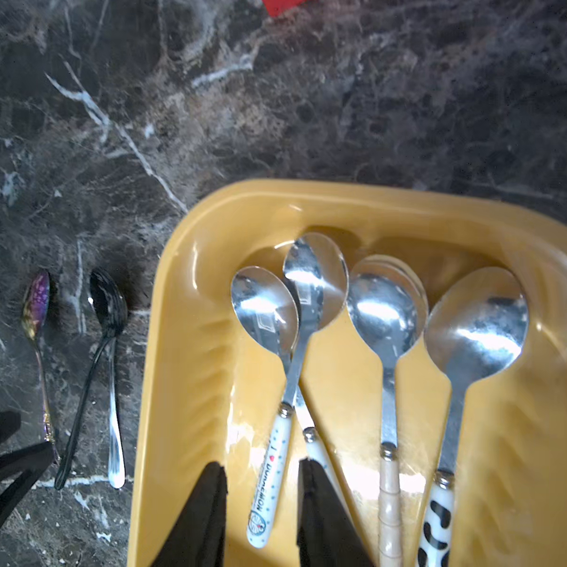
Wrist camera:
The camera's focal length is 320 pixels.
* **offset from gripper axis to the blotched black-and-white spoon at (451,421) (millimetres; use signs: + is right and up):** [93, -34]
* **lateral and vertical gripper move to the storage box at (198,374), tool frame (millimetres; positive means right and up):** [-35, -30]
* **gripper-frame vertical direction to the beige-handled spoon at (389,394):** down
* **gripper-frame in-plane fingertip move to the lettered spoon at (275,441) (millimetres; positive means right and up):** [9, -68]
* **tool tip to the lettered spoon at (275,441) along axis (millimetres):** 67
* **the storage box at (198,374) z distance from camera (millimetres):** 177
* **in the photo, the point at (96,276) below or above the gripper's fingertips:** above
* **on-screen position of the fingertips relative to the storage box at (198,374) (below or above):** below
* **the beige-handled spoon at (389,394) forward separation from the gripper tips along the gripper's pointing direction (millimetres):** 61
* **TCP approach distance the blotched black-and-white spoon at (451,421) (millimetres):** 50
